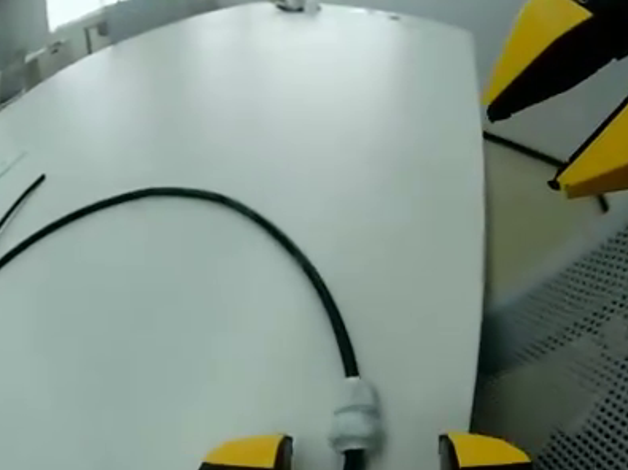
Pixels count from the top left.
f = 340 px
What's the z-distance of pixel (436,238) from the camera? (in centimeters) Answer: I'd estimate 21.2 centimeters.
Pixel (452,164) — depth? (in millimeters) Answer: Maybe 283 millimeters.
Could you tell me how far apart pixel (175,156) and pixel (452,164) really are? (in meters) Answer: About 0.247 meters apart.
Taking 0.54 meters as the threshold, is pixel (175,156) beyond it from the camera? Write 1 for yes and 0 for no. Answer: 0
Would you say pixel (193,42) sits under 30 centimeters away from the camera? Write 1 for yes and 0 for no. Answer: 0
